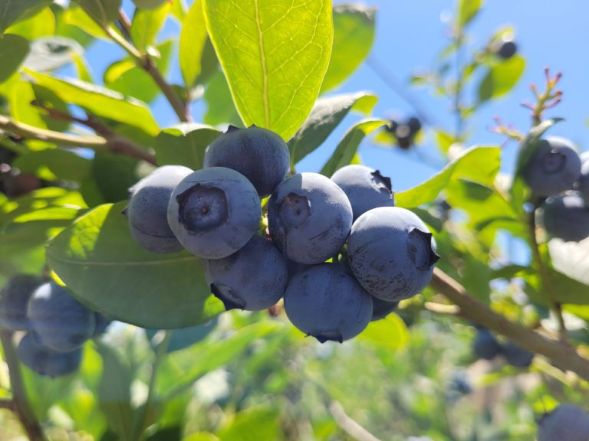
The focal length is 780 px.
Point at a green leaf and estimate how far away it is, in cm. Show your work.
Pixel: (129, 274)
Edges: (56, 237), (214, 315)
Size in the image = √((214 − 56)² + (315 − 237)²) = 176 px
Physical size ≈ 3.6 cm
Distance = focal length × physical size / size in the image = 780 × 3.6 / 176 = 16.0 cm
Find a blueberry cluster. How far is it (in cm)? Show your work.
Pixel: (288, 234)
Edges: (134, 186), (429, 278)
Size in the image = √((429 − 134)² + (278 − 186)²) = 309 px
Physical size ≈ 5.6 cm
Distance = focal length × physical size / size in the image = 780 × 5.6 / 309 = 14.1 cm
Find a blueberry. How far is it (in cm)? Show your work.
Pixel: (214, 212)
Edges: (178, 240), (251, 183)
Size in the image = √((251 − 178)² + (240 − 183)²) = 93 px
Physical size ≈ 1.6 cm
Distance = focal length × physical size / size in the image = 780 × 1.6 / 93 = 13.4 cm
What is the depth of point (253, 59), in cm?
15.7
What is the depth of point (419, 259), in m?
0.142
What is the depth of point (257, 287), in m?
0.142
